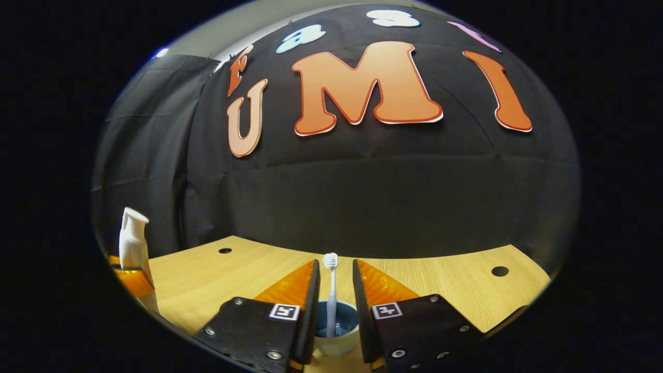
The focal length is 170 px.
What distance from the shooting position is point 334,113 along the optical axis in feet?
1.244

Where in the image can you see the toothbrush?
[330, 295]

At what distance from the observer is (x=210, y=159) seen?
604 millimetres

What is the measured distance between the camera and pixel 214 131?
56.6cm

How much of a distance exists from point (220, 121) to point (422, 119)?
2.450 feet

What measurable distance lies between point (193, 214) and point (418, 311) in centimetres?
95.3

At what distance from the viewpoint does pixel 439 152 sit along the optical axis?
12.27 inches

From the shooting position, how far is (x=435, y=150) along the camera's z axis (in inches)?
12.36

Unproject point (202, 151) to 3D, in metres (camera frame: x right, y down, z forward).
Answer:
(-0.581, -0.270, 0.599)

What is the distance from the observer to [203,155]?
0.600m

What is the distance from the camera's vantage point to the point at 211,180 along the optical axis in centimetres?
61.9

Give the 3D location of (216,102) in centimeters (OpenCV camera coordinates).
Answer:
(-52.7, -53.3, 53.5)

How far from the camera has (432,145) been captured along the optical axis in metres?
0.313
